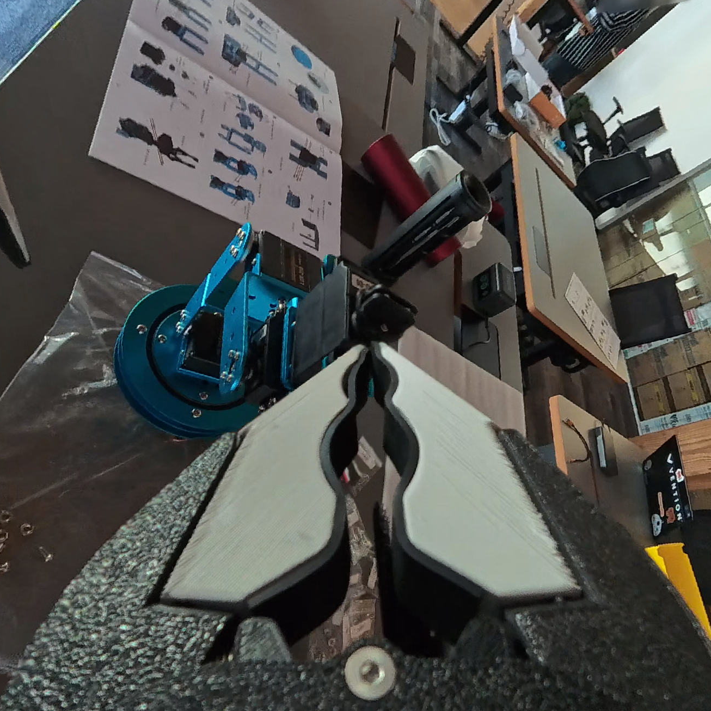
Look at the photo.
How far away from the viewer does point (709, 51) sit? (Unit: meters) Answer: 5.03 m
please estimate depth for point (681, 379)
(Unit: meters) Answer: 3.83 m
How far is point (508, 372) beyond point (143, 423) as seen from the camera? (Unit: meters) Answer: 0.39 m
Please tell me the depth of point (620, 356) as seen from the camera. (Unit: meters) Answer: 2.08 m
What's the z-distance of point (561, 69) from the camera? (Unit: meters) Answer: 3.61 m
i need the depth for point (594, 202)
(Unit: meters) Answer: 3.42 m
